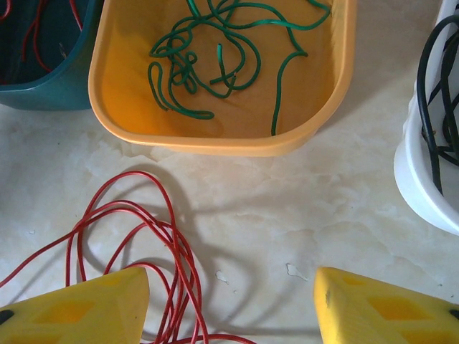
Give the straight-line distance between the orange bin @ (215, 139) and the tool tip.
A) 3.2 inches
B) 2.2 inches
A
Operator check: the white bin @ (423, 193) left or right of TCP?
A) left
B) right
B
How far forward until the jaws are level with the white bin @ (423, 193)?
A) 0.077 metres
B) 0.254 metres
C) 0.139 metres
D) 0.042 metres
D
